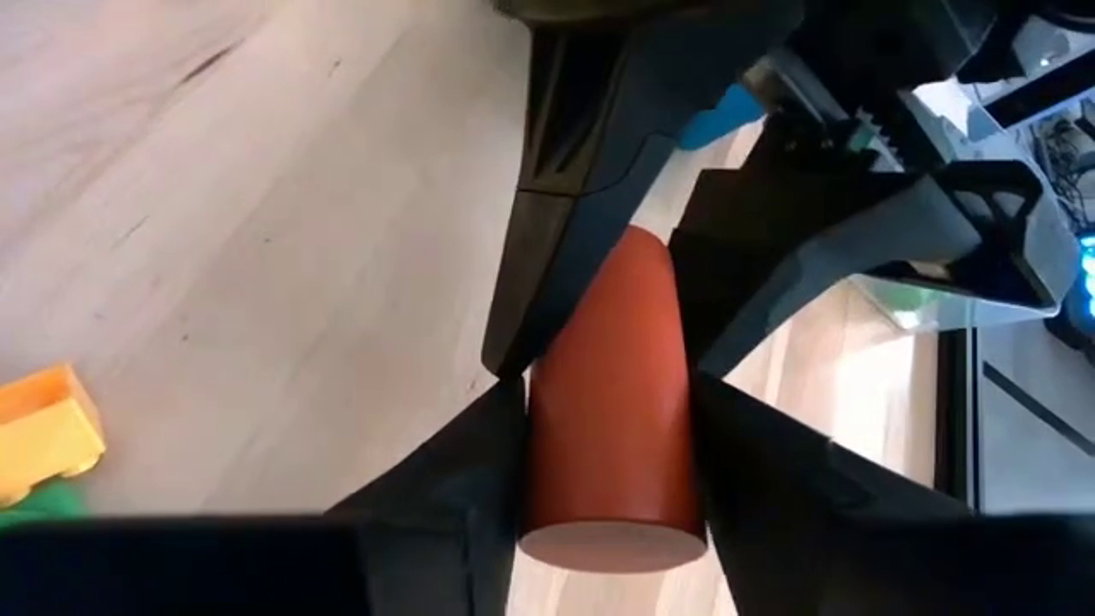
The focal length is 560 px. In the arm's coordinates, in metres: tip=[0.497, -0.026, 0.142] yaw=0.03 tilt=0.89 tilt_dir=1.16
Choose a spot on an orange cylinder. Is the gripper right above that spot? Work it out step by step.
Orange cylinder: pixel (613, 521)
Going straight down, the gripper lands at: (593, 401)
Error right in the picture ≈ -0.012 m (measured in the arm's xy plane; from this camera angle, the point appears right of the landing spot)
Error up in the picture ≈ -0.024 m
Picture right, in the arm's axes = (cos(yaw), sin(yaw)) = (cos(0.03), sin(0.03)) = (1.000, 0.030)
Picture up, in the arm's axes = (-sin(yaw), cos(yaw)) = (-0.030, 1.000)
Move = error right × picture right + error up × picture up = -0.012 × (1.000, 0.030) + (-0.024) × (-0.030, 1.000) = (-0.011, -0.024) m
Target = tip + move = (0.497, -0.026) + (-0.011, -0.024) = (0.486, -0.050) m
Length of the move = √((-0.011)² + (-0.024)²) = 0.026 m
Lined up (within 0.02 m)? 0.026 ≥ 0.02, so no
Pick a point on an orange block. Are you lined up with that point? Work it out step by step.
Orange block: pixel (52, 430)
Going straight down, the gripper lands at: (593, 401)
Error right in the picture ≈ -0.106 m
Error up in the picture ≈ 0.002 m
Picture right, in the arm's axes = (cos(yaw), sin(yaw)) = (cos(0.03), sin(0.03)) = (1.000, 0.030)
Picture up, in the arm's axes = (-sin(yaw), cos(yaw)) = (-0.030, 1.000)
Move = error right × picture right + error up × picture up = -0.106 × (1.000, 0.030) + 0.002 × (-0.030, 1.000) = (-0.106, -0.001) m
Target = tip + move = (0.497, -0.026) + (-0.106, -0.001) = (0.391, -0.027) m
Length of the move = √((-0.106)² + (-0.001)²) = 0.106 m
Lined up (within 0.02 m)? 0.106 ≥ 0.02, so no
